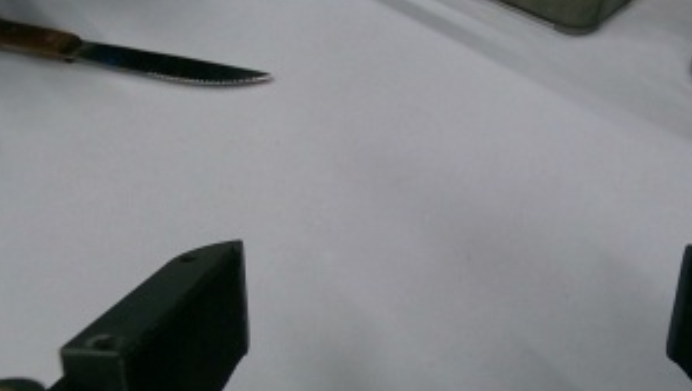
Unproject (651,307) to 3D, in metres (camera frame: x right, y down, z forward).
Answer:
(0.080, 0.029, 0.123)

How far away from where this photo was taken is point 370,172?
176 millimetres

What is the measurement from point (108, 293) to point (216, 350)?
0.335 feet

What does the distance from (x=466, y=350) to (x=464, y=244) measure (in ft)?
0.110

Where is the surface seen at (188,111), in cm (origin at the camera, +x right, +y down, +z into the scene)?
(-6.4, -3.4, 22.1)

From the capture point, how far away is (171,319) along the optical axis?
70 mm

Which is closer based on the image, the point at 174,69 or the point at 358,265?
the point at 358,265

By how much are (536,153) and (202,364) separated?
5.11 inches

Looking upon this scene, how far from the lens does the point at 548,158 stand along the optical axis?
163mm

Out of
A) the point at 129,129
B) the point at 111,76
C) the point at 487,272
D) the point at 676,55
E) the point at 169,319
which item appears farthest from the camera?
the point at 111,76

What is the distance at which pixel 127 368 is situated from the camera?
6.1 cm

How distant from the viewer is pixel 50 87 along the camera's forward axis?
25.4 centimetres

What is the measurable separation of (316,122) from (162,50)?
0.338 feet

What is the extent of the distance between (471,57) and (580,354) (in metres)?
0.130

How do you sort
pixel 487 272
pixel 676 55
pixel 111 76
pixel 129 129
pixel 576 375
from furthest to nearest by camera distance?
1. pixel 111 76
2. pixel 129 129
3. pixel 676 55
4. pixel 487 272
5. pixel 576 375

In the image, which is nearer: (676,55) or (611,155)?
(611,155)

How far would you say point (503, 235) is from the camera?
0.148 m

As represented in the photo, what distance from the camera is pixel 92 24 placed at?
0.947ft

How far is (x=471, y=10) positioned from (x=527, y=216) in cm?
11.8

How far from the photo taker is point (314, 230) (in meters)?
0.165

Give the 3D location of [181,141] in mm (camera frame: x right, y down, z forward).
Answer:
(-63, -21, 209)

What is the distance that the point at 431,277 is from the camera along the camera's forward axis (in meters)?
0.144

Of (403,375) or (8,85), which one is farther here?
(8,85)
